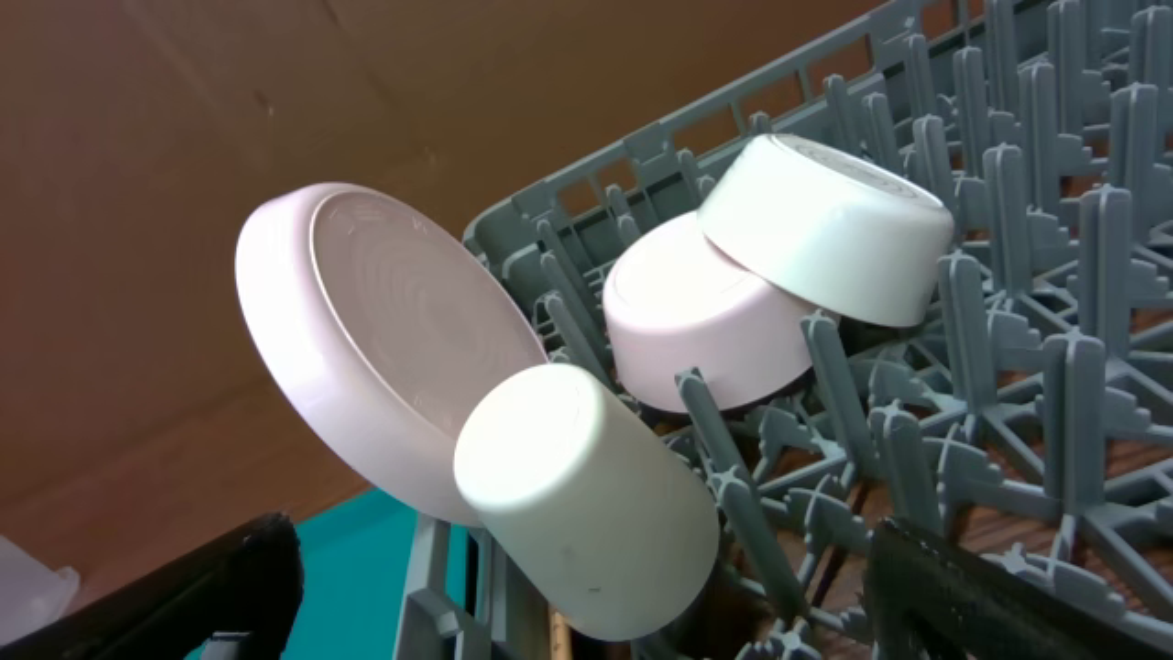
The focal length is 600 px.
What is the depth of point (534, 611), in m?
0.244
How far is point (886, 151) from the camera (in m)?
0.351
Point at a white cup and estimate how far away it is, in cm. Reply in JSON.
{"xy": [592, 503], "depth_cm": 17.9}
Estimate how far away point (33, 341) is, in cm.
65.4
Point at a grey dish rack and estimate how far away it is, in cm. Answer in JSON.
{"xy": [983, 109], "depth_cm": 34.4}
